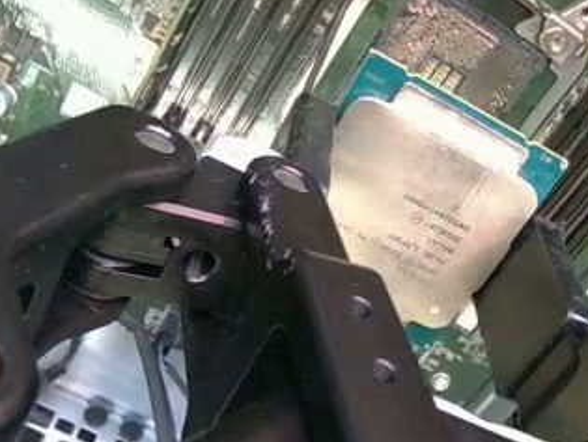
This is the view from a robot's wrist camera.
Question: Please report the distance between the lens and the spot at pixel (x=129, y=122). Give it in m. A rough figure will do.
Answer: Approximately 0.11 m

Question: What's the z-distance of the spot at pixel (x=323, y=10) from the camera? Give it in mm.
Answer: Approximately 237 mm

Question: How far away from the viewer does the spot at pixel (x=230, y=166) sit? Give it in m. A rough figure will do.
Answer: Approximately 0.12 m

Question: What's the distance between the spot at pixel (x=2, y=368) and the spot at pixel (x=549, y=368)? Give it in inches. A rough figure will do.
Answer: Approximately 3 in

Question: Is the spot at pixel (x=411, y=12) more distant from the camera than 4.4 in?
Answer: Yes

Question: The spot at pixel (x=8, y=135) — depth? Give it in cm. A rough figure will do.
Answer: Approximately 27 cm

